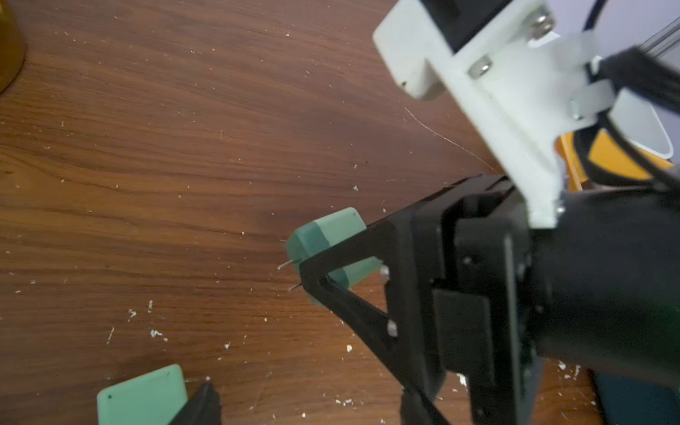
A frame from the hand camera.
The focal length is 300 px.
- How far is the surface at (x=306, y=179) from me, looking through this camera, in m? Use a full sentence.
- The surface at (x=306, y=179) appears at a camera distance of 0.276 m.
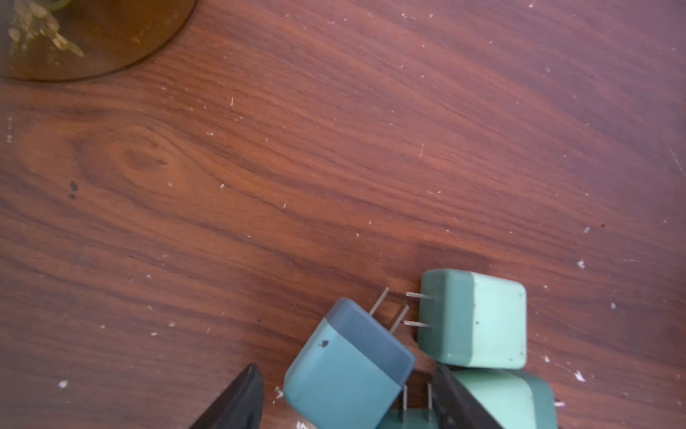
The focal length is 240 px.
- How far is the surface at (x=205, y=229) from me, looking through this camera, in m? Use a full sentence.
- The surface at (x=205, y=229) appears at a camera distance of 0.122 m.
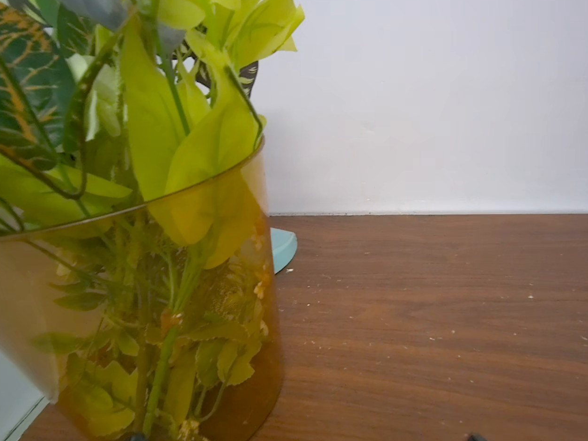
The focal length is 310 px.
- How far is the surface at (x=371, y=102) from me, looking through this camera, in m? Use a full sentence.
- The surface at (x=371, y=102) appears at a camera distance of 0.451 m.
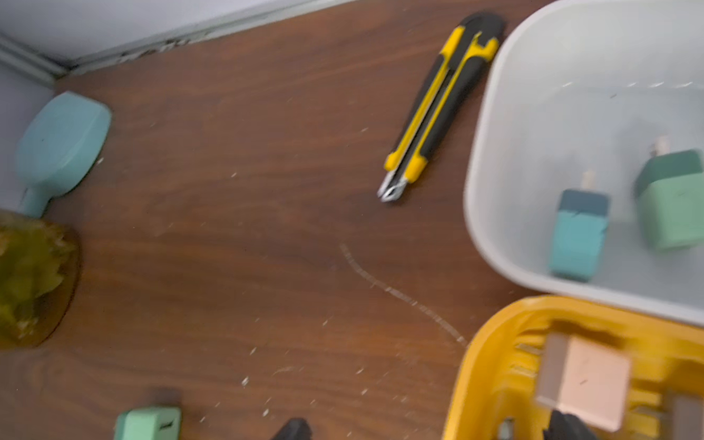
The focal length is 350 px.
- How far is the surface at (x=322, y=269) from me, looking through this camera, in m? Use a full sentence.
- The surface at (x=322, y=269) appears at a camera distance of 0.323 m.
